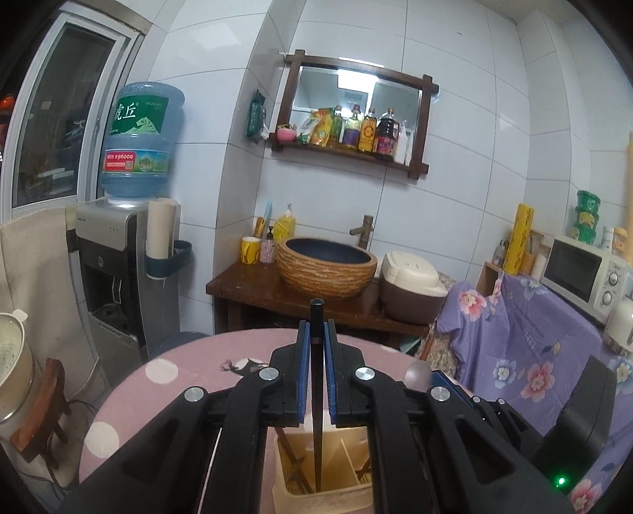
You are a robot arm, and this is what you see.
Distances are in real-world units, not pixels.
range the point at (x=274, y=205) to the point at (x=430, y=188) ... 771 mm
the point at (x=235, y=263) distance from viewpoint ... 1021 mm
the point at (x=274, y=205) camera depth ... 1138 mm
